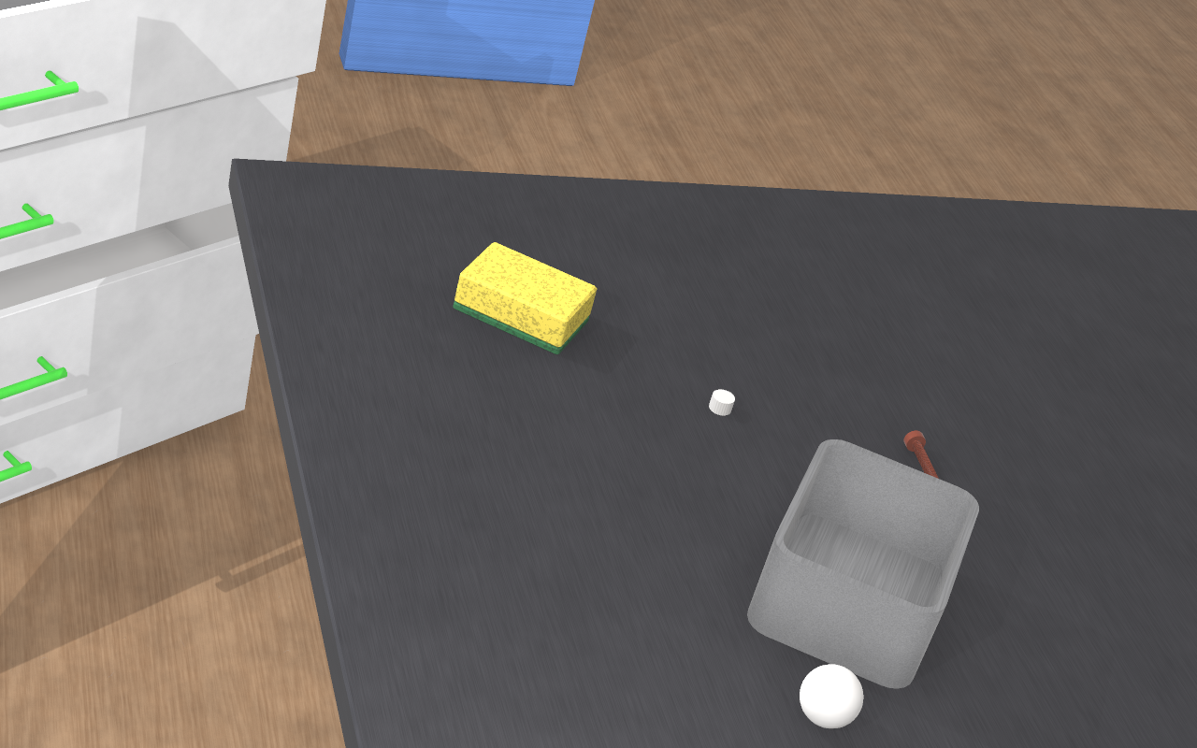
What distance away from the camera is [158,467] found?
2369mm

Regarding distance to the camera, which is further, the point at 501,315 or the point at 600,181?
the point at 600,181

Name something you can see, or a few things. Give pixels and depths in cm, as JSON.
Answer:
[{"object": "sponge", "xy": [525, 297], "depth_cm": 149.0}, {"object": "cap", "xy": [722, 402], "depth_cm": 147.8}]

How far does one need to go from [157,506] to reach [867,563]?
1174mm

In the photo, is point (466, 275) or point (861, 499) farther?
point (466, 275)

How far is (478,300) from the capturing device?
1503mm

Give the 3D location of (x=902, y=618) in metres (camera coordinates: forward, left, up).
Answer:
(1.252, -0.193, -0.155)

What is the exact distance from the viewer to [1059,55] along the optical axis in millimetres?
3945

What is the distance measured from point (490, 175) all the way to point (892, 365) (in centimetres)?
38.0

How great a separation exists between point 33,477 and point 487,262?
37.08 inches

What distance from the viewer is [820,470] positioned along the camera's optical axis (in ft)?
4.524

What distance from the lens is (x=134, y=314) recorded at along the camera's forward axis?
2.141m

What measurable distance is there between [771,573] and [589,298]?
326mm

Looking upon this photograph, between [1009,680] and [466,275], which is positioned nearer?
[1009,680]

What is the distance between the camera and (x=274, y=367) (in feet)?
4.664

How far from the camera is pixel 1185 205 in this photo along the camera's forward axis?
354.0 centimetres

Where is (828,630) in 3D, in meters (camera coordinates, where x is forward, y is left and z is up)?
(1.278, -0.149, -0.166)

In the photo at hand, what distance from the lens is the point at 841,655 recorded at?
1284 millimetres
